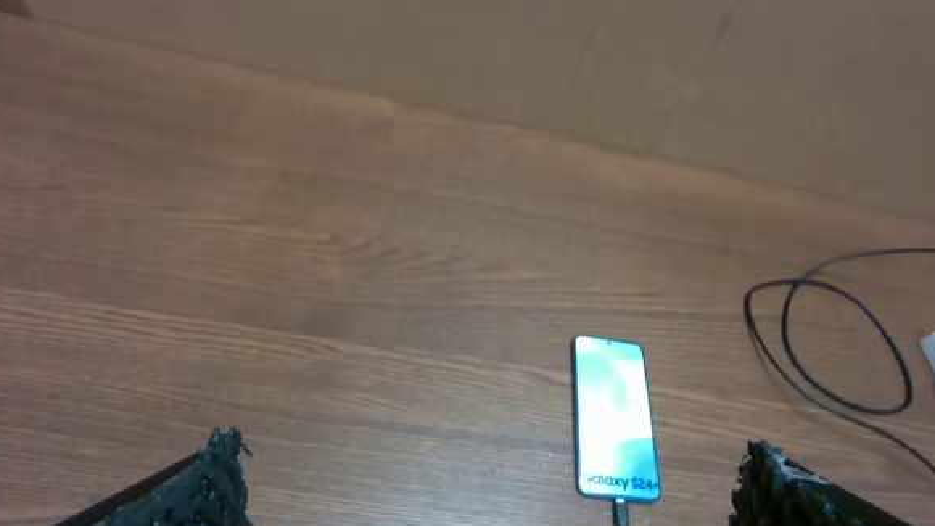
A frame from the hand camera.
- Tell me whether the phone at (x=617, y=451) sits left of the fingers.
- no
- Project the fingertip-to-phone at (x=617, y=451) vector onto the approach axis: how long is it?
- Looks like 0.287 m.
